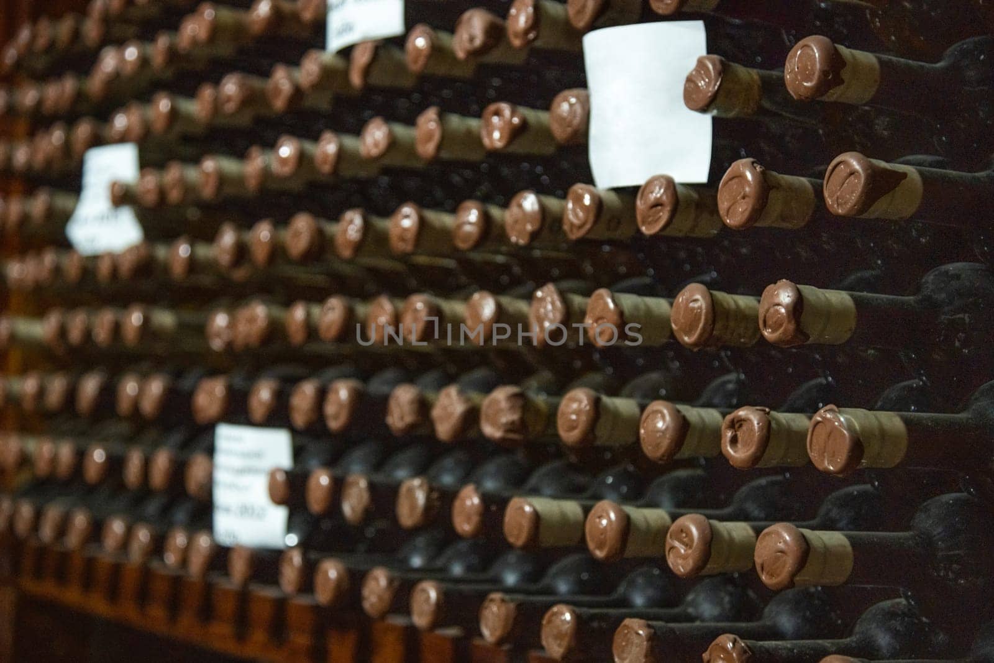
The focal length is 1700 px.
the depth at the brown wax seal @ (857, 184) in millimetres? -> 825
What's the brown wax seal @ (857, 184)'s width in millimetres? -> 30
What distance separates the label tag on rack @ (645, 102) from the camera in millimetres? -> 959
